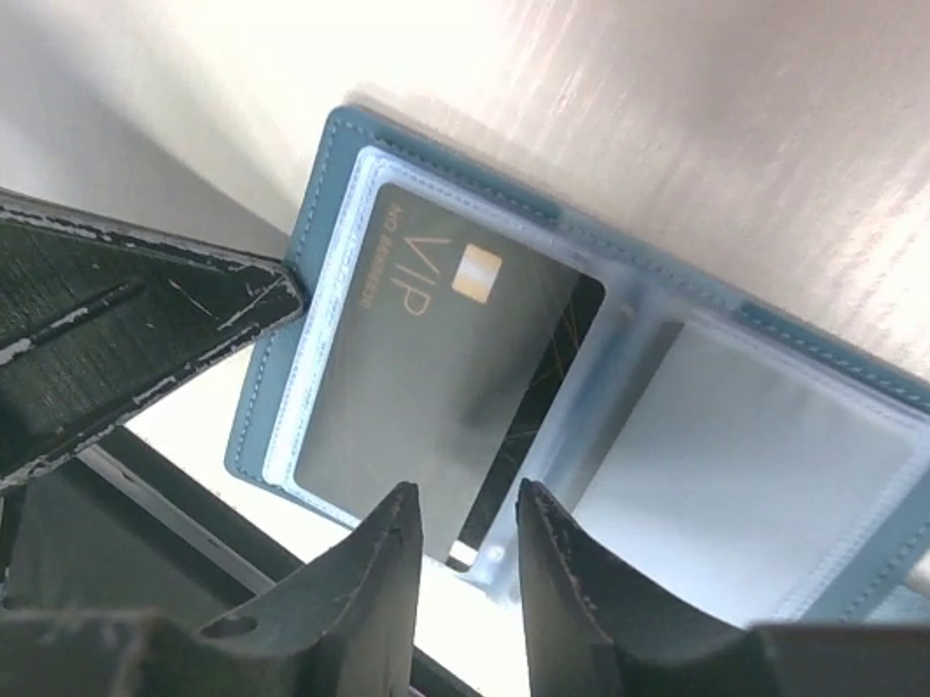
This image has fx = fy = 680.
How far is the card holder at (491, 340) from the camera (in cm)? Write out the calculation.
True span ≈ 15.4 cm
Edge pixels: (311, 298), (902, 580)
Span in pixels = √((902 - 311)² + (580 - 298)²) = 655 px
Distance from the camera = focal length × true span / span in pixels = 680 × 15.4 / 655 = 16.0 cm
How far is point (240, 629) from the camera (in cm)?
7.1
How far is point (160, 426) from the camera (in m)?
0.221
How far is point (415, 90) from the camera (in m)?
0.155
